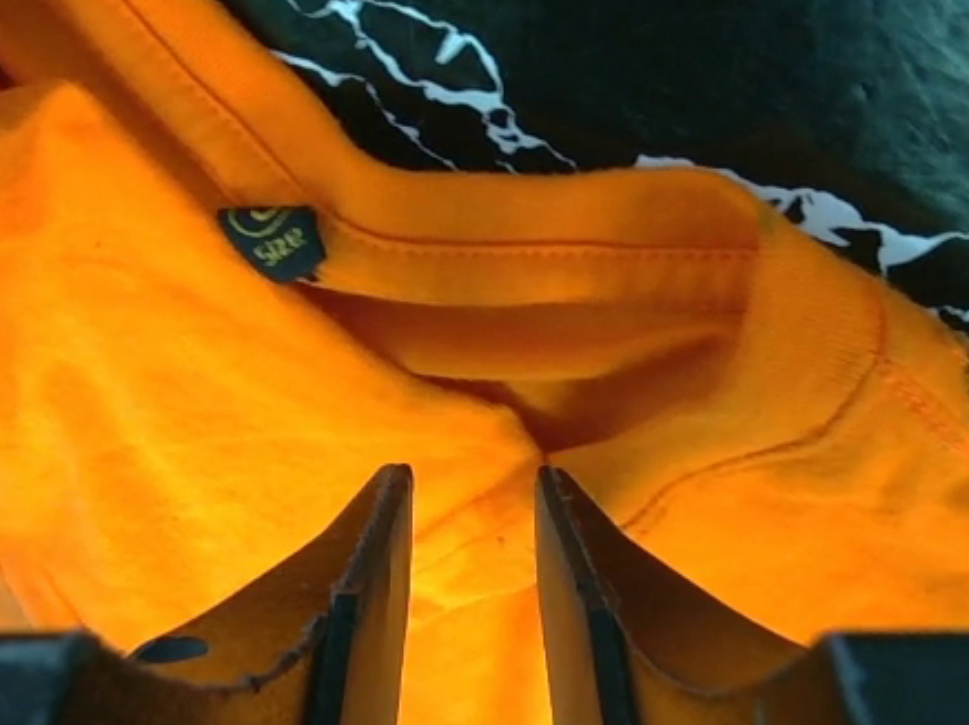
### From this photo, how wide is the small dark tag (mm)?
Roughly 14 mm.

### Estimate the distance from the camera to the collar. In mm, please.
129 mm.

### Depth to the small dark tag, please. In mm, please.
About 134 mm from the camera.

